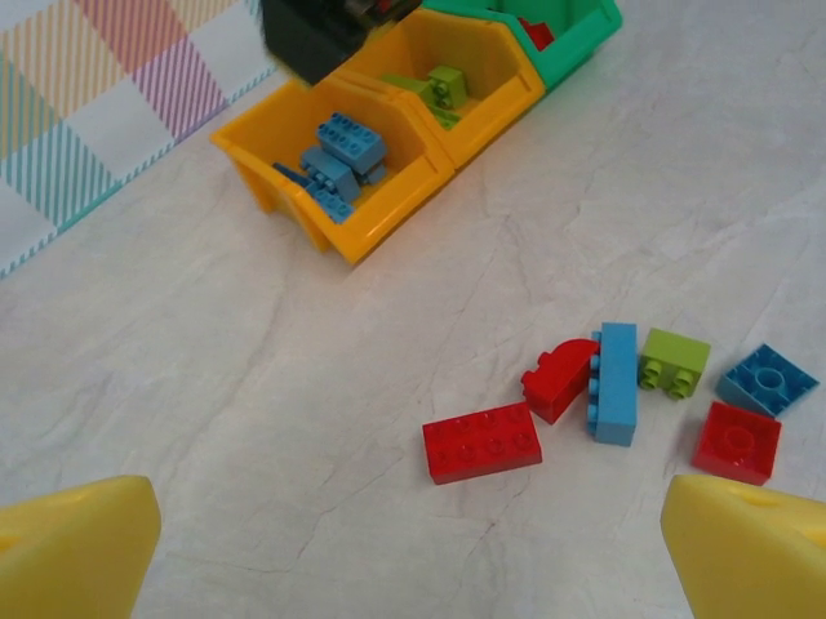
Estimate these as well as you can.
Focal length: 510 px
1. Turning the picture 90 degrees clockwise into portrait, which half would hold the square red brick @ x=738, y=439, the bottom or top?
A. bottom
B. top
A
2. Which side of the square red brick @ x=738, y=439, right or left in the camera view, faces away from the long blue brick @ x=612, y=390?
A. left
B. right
B
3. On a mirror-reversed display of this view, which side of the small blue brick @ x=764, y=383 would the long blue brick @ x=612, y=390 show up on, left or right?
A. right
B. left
A
